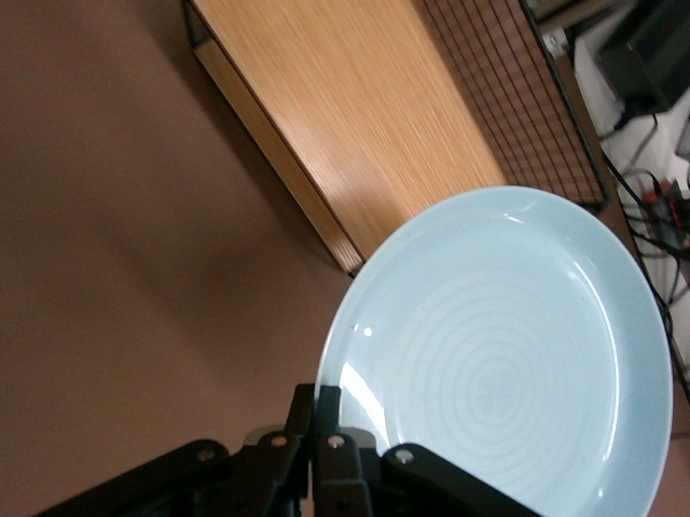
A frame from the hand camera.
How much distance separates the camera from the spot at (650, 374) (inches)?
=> Estimated at 8.0 inches.
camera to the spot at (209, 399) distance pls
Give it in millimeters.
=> The spot at (209, 399) sits about 487 millimeters away.
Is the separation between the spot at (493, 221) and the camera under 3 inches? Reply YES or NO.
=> NO
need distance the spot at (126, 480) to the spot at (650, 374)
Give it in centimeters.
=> Close to 22.8 centimeters.
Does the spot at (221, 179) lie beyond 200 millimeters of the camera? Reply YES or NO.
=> YES
